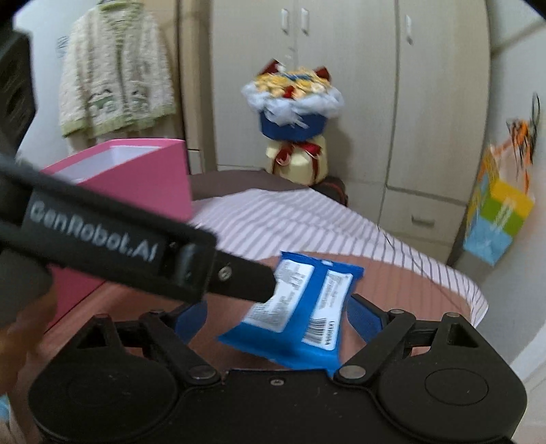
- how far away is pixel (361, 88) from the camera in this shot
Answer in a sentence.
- The depth of pixel (361, 88) is 72 cm.
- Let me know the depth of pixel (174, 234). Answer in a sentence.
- Seen from the camera, pixel (174, 234) lies at a depth of 7 cm.
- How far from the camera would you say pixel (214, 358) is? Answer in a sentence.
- In camera coordinates, pixel (214, 358) has a depth of 17 cm.
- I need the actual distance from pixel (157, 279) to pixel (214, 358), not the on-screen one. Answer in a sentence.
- The estimated distance from pixel (214, 358) to pixel (157, 279) is 13 cm.
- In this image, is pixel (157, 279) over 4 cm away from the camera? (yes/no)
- Yes.
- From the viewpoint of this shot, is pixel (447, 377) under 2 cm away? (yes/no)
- No.
